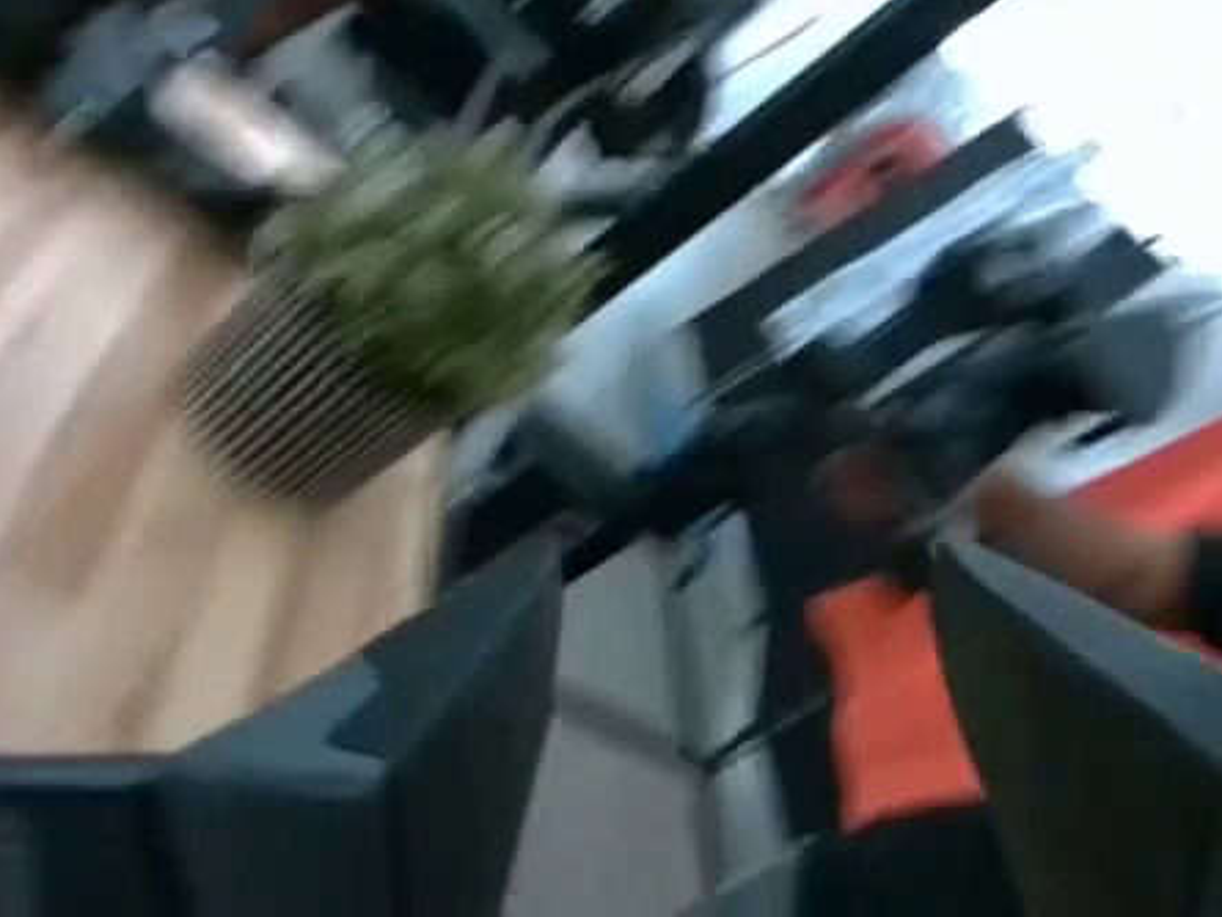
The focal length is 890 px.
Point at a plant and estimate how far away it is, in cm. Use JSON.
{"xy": [430, 246], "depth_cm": 44.4}
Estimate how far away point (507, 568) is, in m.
0.094
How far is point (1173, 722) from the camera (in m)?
0.064
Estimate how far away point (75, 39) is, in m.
0.532
